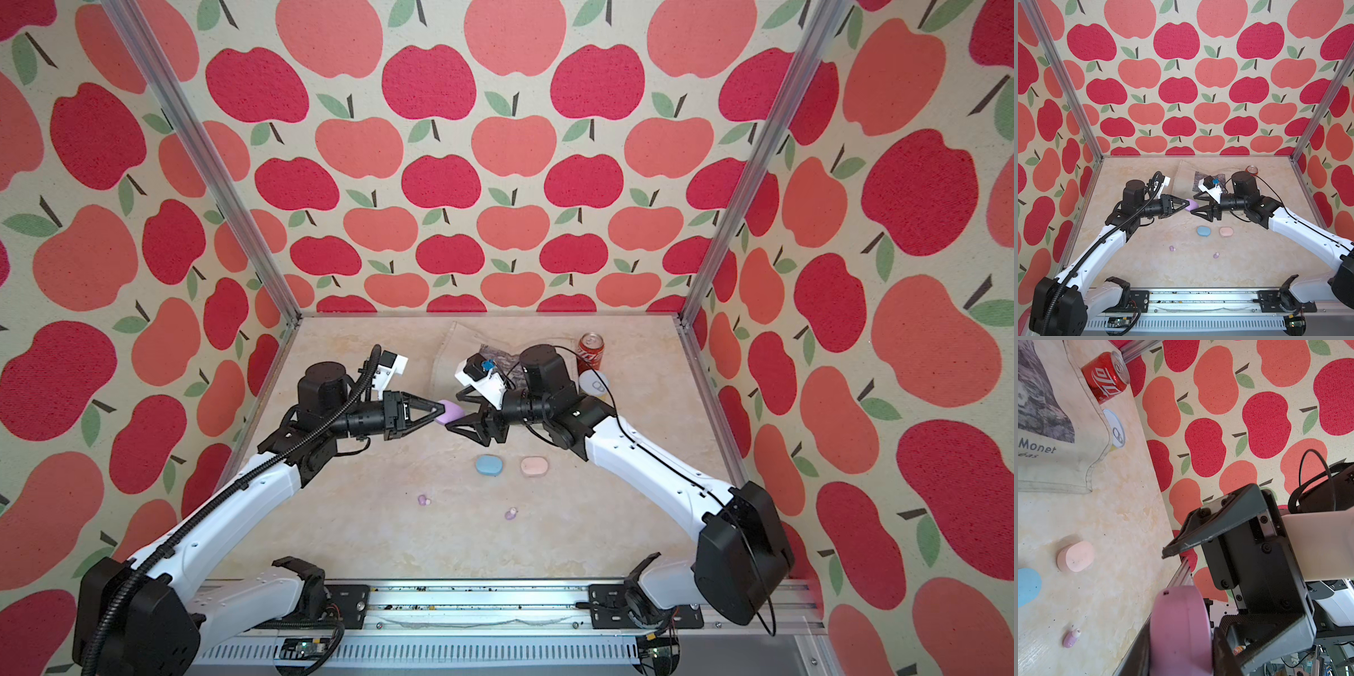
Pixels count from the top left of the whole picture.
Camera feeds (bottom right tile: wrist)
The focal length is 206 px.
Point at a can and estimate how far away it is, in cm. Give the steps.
Position in the image: (1106, 374)
Edges: (1088, 386), (1125, 365)
Span in the image = √((1125 − 1088)² + (386 − 365)²) = 43 px
Actual span ≈ 8.1 cm
Distance = focal length × actual span ÷ span in the image = 206 × 8.1 ÷ 43 = 38.8 cm
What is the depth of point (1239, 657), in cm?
12.8
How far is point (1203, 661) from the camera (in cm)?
8.0
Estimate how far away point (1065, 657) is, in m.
0.303
